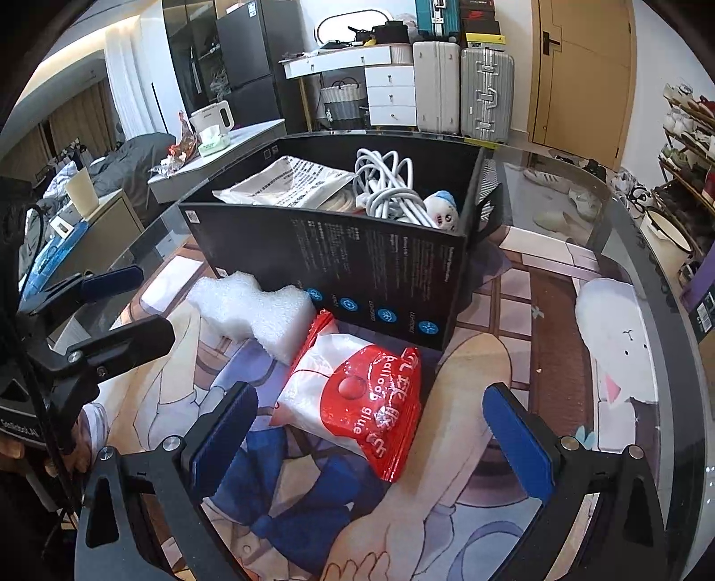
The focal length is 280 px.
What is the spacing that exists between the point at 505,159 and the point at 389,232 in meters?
0.407

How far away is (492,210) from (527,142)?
235.0 centimetres

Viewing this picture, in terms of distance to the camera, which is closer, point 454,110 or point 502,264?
point 502,264

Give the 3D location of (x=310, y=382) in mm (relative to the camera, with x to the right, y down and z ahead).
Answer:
(-26, 32, 115)

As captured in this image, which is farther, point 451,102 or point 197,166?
point 451,102

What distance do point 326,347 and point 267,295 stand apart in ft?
0.171

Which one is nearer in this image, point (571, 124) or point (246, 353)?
point (246, 353)

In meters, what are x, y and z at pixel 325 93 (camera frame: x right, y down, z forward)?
(-0.358, -1.700, 1.636)

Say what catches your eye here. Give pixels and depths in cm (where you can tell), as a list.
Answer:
- red-and-white balloon glue bag (358,402): 10.7 cm
- white cable (389,188)
- black box (358,268): 12.0 cm
- small plush toy (443,210): 16.1 cm
- printed white bag (286,183): 17.3 cm

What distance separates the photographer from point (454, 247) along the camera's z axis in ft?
0.299

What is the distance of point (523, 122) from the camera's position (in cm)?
158.7

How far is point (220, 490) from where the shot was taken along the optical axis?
100mm

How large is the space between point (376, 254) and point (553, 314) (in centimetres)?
12.6

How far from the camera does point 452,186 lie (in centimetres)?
18.0

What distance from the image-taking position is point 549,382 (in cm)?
12.4

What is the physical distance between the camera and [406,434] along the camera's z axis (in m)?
0.105

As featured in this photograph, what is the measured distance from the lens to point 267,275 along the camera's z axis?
156mm

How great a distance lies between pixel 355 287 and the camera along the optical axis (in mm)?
131
